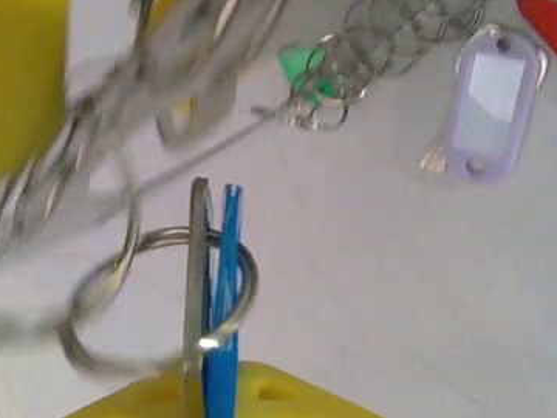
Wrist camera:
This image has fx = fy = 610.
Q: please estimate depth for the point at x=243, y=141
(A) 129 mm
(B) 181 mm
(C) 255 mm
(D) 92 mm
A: C
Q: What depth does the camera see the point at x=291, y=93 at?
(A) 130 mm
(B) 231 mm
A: B
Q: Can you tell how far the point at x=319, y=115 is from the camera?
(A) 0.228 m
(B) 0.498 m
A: A
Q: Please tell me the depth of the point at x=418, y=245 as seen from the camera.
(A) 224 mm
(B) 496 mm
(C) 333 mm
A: A
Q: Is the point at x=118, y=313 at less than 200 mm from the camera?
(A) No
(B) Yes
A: A
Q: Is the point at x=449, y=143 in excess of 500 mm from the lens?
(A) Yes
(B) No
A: B
